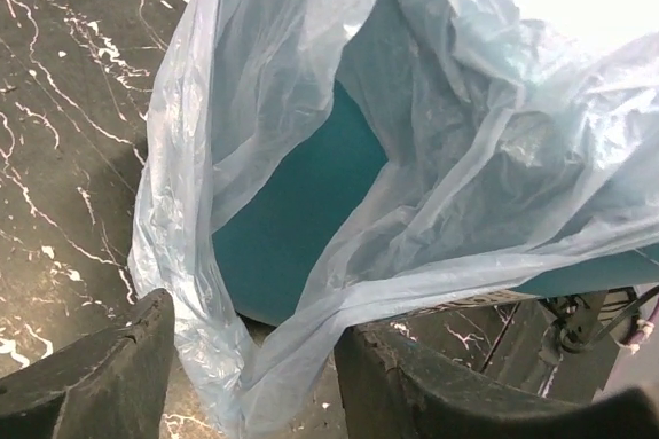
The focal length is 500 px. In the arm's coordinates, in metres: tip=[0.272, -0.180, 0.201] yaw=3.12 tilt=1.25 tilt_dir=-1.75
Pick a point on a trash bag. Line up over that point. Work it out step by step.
Trash bag: at (549, 88)
Spot straight below the gripper: (122, 360)
Offset right in the image ≈ 0.028 m
Offset up in the image ≈ 0.032 m
Image right, in the arm's axes = (cos(yaw), sin(yaw)) = (cos(3.12), sin(3.12)) = (-1.000, 0.022)
Image up, in the arm's axes = (-sin(yaw), cos(yaw)) = (-0.022, -1.000)
Move = offset right · image right + offset up · image up = 0.028 · (-1.000, 0.022) + 0.032 · (-0.022, -1.000) = (-0.029, -0.031) m
New position = tip + move = (0.272, -0.180) + (-0.029, -0.031) = (0.243, -0.211) m
Length of the move = √((-0.029)² + (-0.031)²) = 0.042 m
Lined up before moving (within 0.02 m)? 0.042 ≥ 0.02, so no
